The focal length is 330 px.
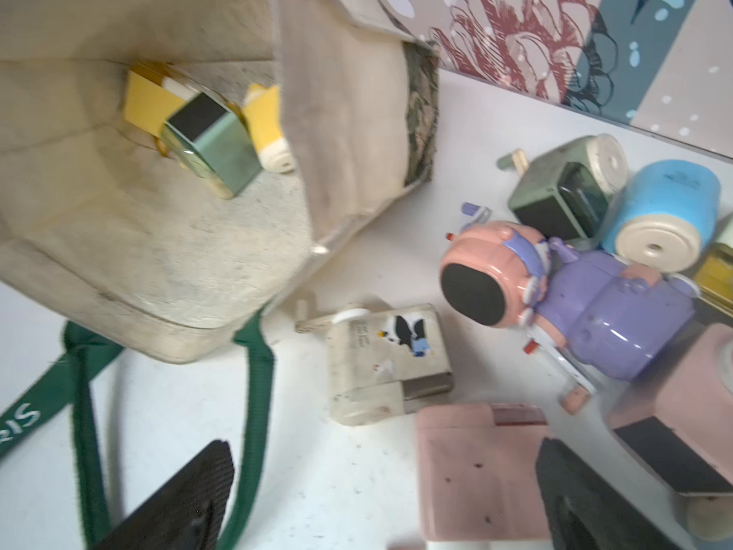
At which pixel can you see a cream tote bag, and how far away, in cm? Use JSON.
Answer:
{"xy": [147, 243], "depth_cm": 33.3}

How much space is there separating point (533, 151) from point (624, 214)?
16.2 centimetres

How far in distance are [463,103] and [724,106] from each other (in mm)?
283

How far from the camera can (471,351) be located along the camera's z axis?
0.864 feet

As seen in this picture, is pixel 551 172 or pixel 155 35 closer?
pixel 551 172

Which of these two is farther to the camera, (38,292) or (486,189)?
(486,189)

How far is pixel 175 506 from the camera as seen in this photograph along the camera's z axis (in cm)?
7.4

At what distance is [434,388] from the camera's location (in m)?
0.209

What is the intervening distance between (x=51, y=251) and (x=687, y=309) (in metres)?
0.445

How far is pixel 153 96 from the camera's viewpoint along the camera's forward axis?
13.49 inches

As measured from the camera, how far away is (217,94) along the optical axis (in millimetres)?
353

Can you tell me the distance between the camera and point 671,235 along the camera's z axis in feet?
0.690

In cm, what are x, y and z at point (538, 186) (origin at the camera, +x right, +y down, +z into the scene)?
(14.4, -6.9, 26.5)

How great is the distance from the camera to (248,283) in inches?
12.41

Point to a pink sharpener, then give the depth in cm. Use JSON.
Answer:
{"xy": [476, 477], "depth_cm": 17.6}

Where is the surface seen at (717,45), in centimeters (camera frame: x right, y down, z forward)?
(36.0, -21.9, 31.2)

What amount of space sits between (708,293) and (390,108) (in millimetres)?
253

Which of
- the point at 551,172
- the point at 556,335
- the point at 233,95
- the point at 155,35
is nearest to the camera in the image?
the point at 556,335

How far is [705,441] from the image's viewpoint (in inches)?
6.34
